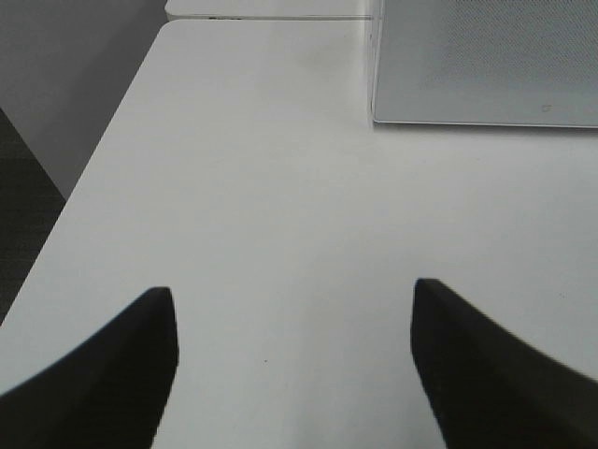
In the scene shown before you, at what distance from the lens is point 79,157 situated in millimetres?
1158

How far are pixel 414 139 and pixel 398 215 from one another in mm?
113

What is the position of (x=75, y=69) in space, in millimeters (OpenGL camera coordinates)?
(-464, 280, -972)

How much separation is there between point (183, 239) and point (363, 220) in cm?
18.0

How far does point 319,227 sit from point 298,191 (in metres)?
0.05

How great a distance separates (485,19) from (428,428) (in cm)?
34.9

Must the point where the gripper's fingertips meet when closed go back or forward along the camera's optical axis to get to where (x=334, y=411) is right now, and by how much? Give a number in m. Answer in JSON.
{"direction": "forward", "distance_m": 0.224}

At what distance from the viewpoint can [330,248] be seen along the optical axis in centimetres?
43.9

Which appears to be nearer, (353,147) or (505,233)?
(505,233)

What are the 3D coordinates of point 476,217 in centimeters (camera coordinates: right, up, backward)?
(17.5, -1.3, -45.2)

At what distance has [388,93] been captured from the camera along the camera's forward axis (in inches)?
19.56

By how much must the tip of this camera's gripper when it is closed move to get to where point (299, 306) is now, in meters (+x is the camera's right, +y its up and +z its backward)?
(0.002, -0.057, -0.281)

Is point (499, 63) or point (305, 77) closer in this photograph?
point (499, 63)

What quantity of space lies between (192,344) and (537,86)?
415 millimetres

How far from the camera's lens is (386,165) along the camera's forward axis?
50.5cm

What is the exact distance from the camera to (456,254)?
42.6 cm

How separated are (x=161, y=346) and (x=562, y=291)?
38.9 centimetres

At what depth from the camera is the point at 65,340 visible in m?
0.40

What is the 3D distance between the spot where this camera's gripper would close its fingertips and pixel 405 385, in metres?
0.27

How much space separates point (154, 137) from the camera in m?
0.56

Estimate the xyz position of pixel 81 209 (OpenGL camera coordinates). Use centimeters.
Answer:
(-22.8, -0.5, -49.2)

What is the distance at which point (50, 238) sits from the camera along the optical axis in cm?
46.9

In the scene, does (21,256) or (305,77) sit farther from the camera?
(21,256)

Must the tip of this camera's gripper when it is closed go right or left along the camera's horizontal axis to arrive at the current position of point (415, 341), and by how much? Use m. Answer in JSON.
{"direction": "right", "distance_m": 0.030}

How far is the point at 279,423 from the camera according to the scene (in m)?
0.34

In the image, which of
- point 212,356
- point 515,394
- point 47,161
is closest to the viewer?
point 515,394

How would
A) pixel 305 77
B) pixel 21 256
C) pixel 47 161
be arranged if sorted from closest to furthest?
pixel 305 77 < pixel 47 161 < pixel 21 256
